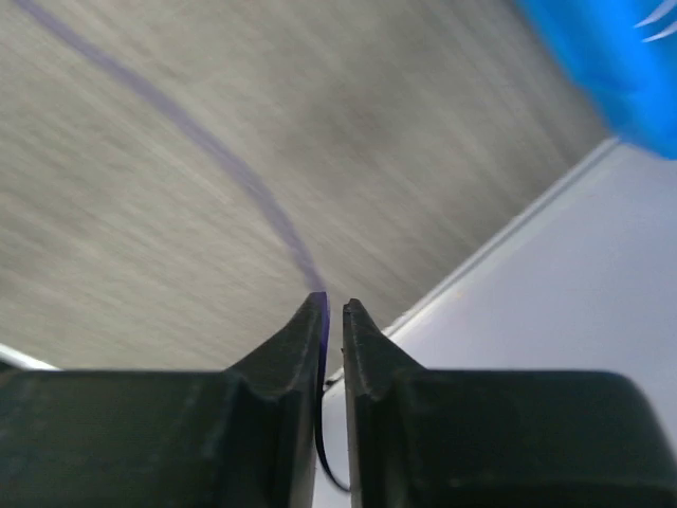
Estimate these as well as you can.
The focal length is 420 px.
Which has the larger depth value, the spot at (276, 309) or the spot at (410, 158)?
(a) the spot at (276, 309) (b) the spot at (410, 158)
Answer: a
The spot at (351, 76) is it farther from camera than the spot at (485, 193)?
(a) No (b) Yes
Answer: a
What is the depth value of the spot at (569, 89)?
(a) 4.9 in (b) 8.6 in (c) 15.0 in
Answer: b
